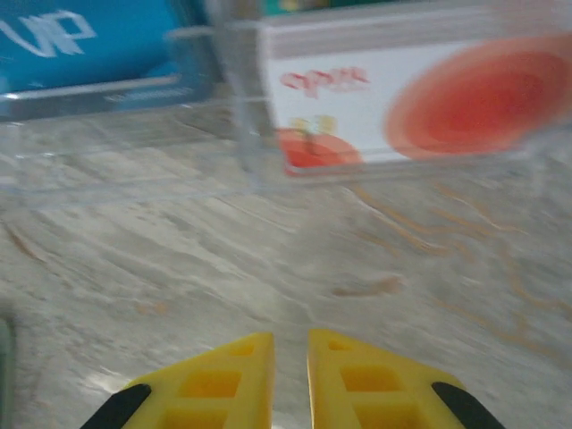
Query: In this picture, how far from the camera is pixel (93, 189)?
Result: 5.4 inches
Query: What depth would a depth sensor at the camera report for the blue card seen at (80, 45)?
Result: 3.5 inches
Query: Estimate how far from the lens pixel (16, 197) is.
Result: 5.5 inches
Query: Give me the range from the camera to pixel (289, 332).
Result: 4.9 inches
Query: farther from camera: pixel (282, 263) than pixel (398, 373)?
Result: Yes
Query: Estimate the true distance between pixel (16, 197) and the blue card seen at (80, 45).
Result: 3.4 inches
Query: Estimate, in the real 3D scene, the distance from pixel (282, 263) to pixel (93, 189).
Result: 3.2 inches
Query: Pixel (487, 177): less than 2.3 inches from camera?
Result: No
